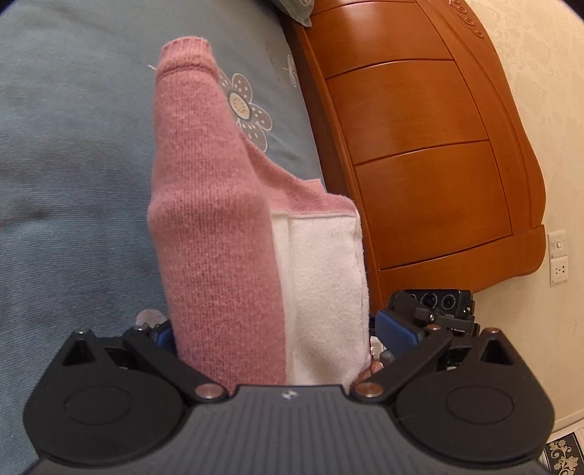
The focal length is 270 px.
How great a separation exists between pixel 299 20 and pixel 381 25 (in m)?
0.24

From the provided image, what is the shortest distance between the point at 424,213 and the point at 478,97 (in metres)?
0.40

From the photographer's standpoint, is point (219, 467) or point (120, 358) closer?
point (219, 467)

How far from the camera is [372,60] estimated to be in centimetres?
57.5

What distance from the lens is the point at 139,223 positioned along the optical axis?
7.44 inches

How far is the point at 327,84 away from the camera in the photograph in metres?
0.62

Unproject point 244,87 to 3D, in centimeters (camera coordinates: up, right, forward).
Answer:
(25.5, -7.4, 37.7)

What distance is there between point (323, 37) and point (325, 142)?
34.6cm

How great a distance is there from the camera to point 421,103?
56.0cm

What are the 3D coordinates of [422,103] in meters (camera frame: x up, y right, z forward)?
(0.361, 0.337, 0.559)

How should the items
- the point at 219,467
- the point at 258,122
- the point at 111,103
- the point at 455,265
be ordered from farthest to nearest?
the point at 455,265
the point at 258,122
the point at 111,103
the point at 219,467

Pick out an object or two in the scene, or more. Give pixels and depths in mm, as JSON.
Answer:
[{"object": "folded pink-and-white sweater", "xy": [226, 234], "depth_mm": 92}, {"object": "blue bed", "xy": [72, 146], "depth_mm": 136}, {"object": "wooden headboard", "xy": [420, 146], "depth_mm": 569}]

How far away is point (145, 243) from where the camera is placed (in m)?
0.19

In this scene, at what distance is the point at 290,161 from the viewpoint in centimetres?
47.2

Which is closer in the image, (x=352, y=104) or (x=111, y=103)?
(x=111, y=103)

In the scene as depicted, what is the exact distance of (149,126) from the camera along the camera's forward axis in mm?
205

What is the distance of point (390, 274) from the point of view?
60.7 centimetres

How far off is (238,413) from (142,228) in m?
0.18
